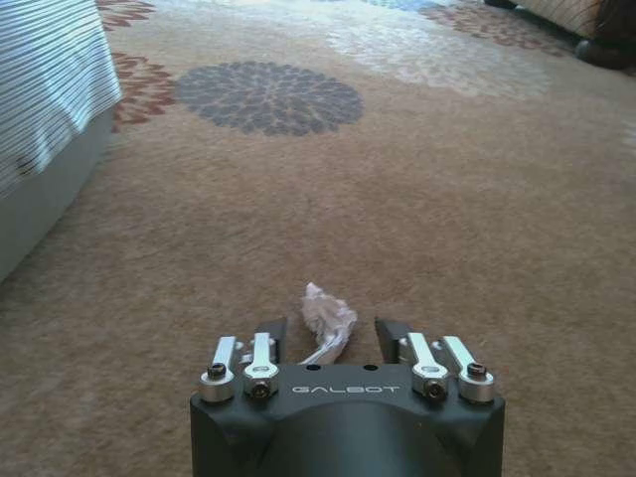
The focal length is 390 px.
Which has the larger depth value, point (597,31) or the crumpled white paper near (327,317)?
point (597,31)

